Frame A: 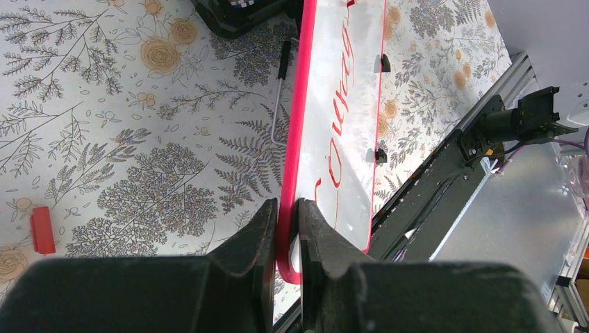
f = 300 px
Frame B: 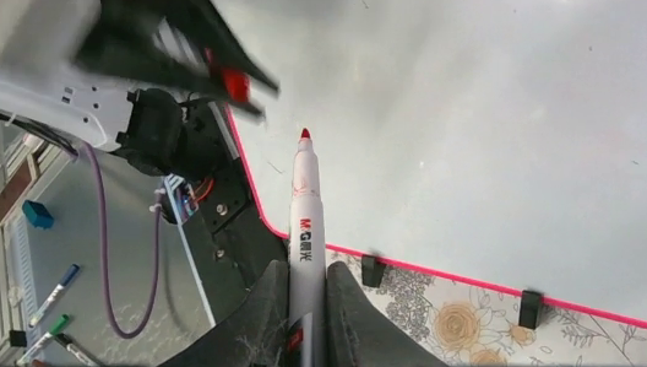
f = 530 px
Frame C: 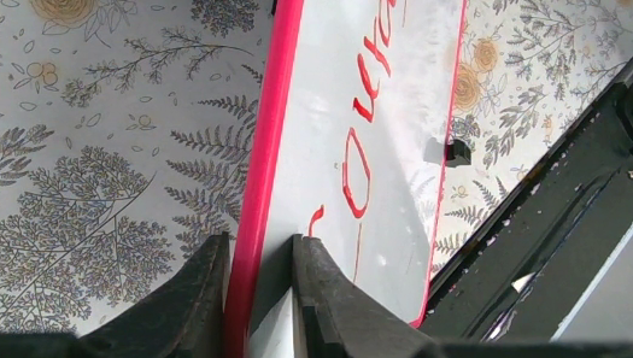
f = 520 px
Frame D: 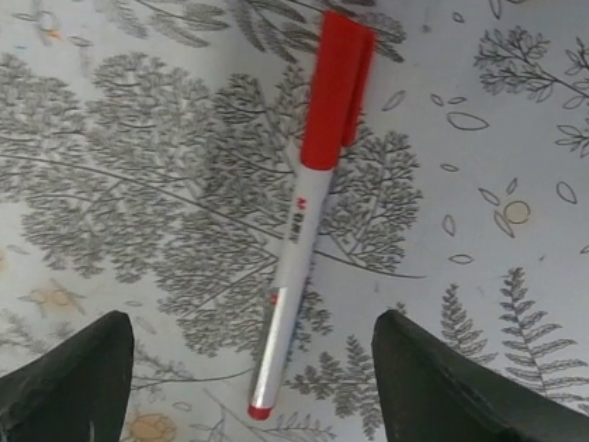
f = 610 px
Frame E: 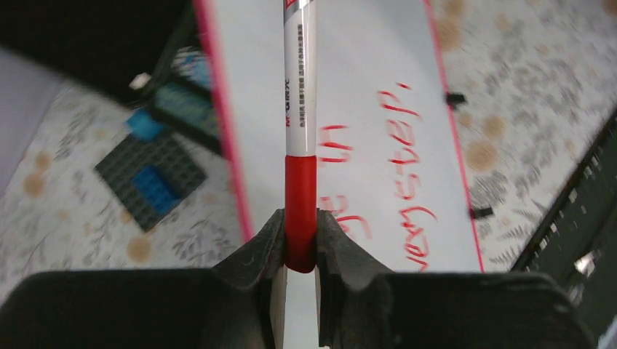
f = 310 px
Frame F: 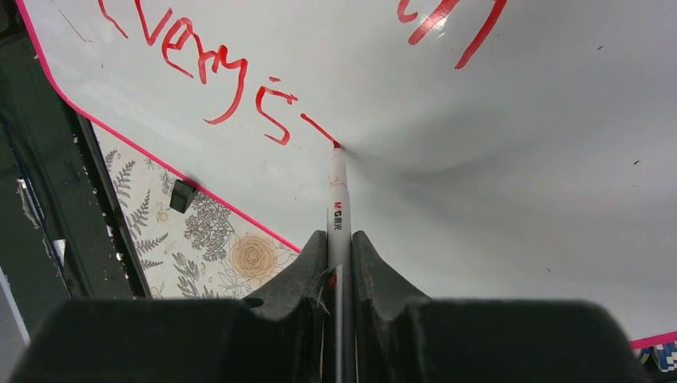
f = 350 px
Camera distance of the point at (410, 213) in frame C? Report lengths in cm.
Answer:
29.7 cm.
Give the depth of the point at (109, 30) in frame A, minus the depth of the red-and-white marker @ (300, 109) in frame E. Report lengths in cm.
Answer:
19.9 cm.
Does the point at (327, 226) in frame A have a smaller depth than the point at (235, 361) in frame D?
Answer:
Yes.
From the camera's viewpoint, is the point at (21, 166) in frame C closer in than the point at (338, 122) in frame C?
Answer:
No.
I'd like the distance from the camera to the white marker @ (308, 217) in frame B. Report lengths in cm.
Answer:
15.2 cm.
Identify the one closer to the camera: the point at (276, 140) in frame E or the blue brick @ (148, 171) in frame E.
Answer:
The point at (276, 140) in frame E.
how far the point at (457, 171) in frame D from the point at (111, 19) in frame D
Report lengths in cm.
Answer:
10.8 cm.
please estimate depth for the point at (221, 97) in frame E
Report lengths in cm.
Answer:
21.6 cm.
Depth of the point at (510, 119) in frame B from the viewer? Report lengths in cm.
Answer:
35.2 cm.
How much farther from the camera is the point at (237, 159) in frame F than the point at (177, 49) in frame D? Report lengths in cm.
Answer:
5.5 cm.
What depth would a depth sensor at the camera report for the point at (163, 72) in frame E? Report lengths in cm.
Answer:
40.7 cm.
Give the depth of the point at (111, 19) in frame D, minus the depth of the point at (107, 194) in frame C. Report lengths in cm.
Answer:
-14.9 cm.
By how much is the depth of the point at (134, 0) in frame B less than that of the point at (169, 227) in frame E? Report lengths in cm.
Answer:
23.7 cm.
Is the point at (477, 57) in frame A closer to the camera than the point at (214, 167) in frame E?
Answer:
No.
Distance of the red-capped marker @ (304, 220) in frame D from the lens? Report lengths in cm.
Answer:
18.6 cm.
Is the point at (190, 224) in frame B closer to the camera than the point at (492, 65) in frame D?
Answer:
No.
